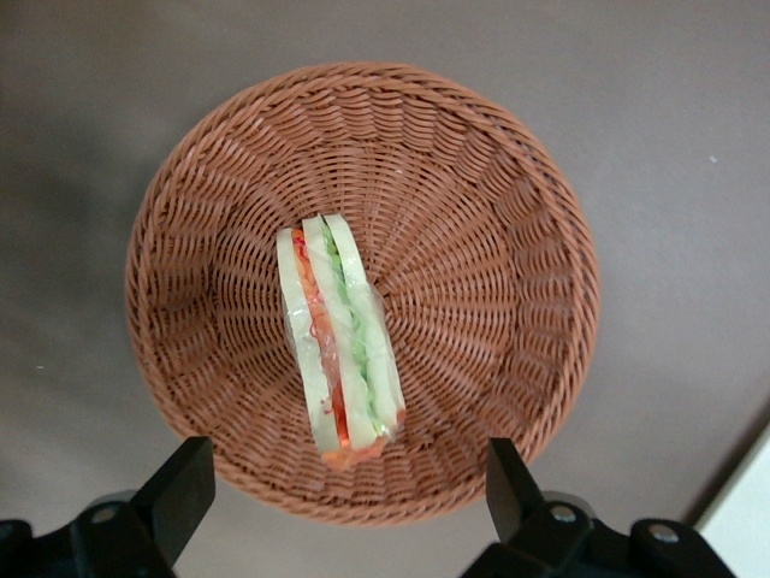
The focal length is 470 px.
Estimate the distance between the fingertips and the sandwich at <339, 349>. (Unit: inches)
3.5 inches

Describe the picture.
A wrapped sandwich lies in a round wicker basket on a grey surface, with two black gripper fingers at the bottom edge.

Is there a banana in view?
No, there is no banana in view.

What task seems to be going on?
Picking or placing a wrapped item

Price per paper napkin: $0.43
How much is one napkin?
One paper napkin costs $0.43.

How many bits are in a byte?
Eight bits

